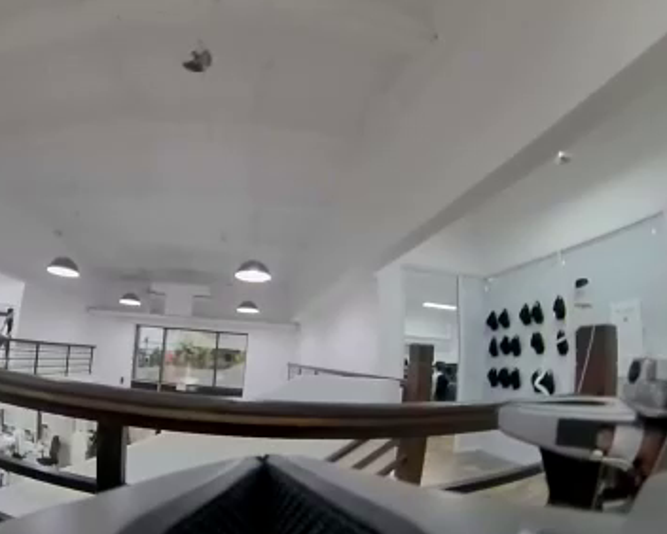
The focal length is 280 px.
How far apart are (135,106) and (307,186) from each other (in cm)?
226.4

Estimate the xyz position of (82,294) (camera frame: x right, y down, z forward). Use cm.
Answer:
(-488.2, 35.8, 420.8)

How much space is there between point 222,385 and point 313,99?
4.938 m

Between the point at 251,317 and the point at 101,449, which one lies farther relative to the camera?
the point at 251,317

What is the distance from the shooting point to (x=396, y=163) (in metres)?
2.814

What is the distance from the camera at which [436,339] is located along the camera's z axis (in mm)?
3758

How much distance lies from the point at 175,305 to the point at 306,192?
3502mm

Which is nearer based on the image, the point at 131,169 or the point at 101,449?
the point at 101,449

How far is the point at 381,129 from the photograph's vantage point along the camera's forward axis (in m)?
3.094

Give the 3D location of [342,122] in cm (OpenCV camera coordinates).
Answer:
(13.8, -153.1, 301.3)

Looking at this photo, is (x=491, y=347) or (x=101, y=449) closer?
(x=101, y=449)

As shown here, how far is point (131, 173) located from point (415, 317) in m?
4.052

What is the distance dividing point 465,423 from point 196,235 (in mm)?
4611

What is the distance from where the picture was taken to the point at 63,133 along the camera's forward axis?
83.19 inches

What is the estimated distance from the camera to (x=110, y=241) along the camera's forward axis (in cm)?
399.6

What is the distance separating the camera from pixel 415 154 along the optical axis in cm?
253.8

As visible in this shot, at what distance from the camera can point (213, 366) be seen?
4983 millimetres

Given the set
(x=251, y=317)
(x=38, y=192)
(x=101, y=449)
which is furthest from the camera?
(x=251, y=317)

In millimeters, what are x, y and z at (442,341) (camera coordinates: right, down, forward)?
(1470, 942, 3756)

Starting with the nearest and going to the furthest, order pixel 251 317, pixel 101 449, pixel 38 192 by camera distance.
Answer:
pixel 101 449 < pixel 38 192 < pixel 251 317

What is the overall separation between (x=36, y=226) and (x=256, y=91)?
3.934 metres

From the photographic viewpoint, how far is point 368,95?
275.6 cm

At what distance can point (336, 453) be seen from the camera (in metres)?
1.839
